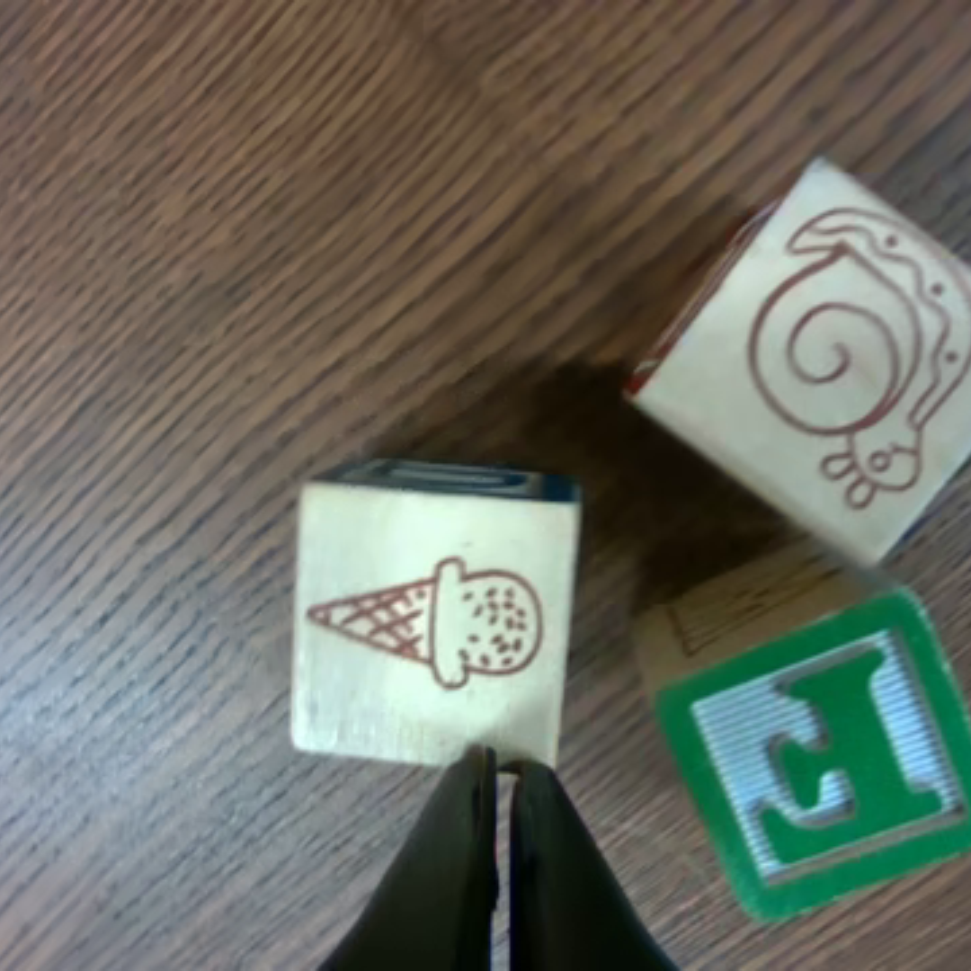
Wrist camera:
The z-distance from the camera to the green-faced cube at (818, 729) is 9.2 centimetres.
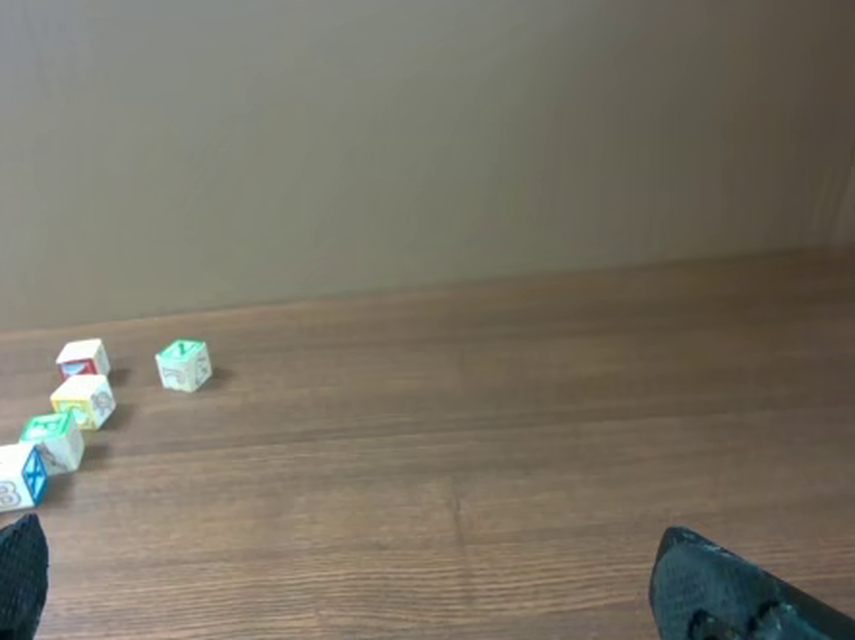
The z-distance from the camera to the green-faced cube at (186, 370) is 48.8 centimetres.
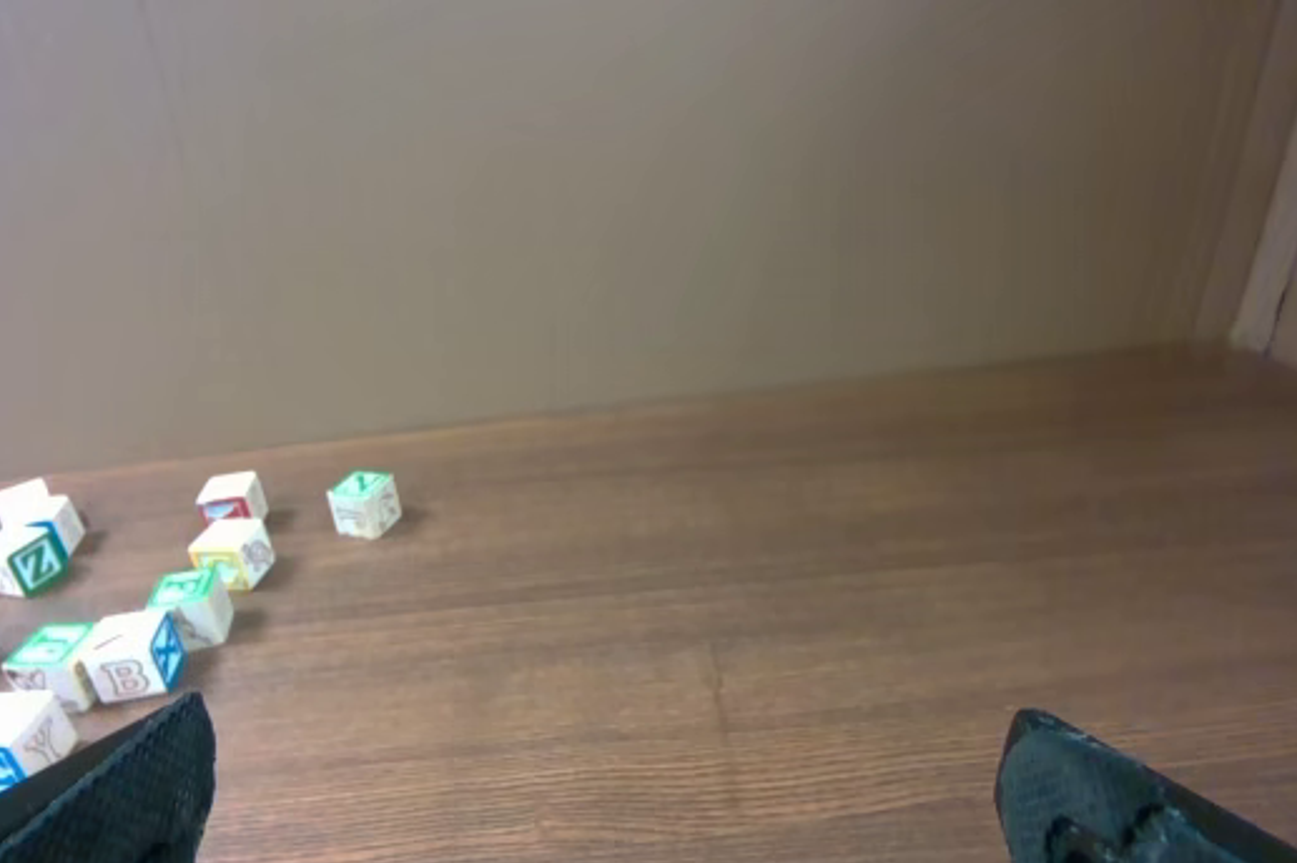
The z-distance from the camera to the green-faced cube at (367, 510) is 48.3 centimetres.
